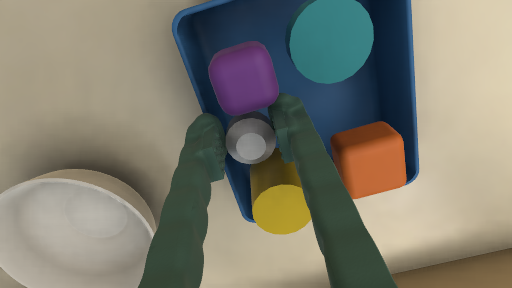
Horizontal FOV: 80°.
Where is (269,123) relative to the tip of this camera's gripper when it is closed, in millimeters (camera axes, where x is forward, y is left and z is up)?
(-3, -12, 1)

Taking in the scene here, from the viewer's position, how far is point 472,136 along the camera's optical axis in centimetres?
25.2

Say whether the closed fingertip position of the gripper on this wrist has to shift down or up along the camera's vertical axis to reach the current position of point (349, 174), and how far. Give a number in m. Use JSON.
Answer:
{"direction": "down", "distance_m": 0.027}

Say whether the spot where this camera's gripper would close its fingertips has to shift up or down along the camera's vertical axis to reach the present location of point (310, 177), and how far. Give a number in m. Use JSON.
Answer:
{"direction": "down", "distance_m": 0.021}

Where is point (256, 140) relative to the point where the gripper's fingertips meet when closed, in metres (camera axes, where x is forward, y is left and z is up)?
(-0.011, -0.005, -0.008)

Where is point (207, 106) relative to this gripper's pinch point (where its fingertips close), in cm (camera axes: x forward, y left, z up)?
(0.5, 2.3, 1.1)

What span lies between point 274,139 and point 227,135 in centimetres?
2.6

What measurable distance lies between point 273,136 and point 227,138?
0.99 inches

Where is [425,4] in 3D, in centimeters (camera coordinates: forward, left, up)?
(20.6, -11.4, 9.4)

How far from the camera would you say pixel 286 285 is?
31.9cm

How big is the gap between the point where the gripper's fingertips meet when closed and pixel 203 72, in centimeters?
5.0

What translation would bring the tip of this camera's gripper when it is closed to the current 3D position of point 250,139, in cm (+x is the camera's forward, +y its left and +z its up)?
(-1.1, -0.2, -0.8)

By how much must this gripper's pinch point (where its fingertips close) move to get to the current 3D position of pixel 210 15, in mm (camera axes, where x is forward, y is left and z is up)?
(27, 25, 73)

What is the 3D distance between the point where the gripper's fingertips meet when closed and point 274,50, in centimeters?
6.9

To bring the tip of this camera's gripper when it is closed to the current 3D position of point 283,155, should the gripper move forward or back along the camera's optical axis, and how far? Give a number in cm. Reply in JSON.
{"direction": "back", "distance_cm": 3.1}

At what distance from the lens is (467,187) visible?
0.28 metres

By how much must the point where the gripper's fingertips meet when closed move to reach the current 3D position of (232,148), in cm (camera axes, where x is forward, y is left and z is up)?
(-0.6, 0.8, -1.3)

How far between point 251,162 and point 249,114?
2.7cm

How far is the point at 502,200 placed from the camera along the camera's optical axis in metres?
0.28

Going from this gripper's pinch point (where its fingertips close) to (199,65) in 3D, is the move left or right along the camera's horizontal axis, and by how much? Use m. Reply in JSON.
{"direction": "left", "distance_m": 0.030}
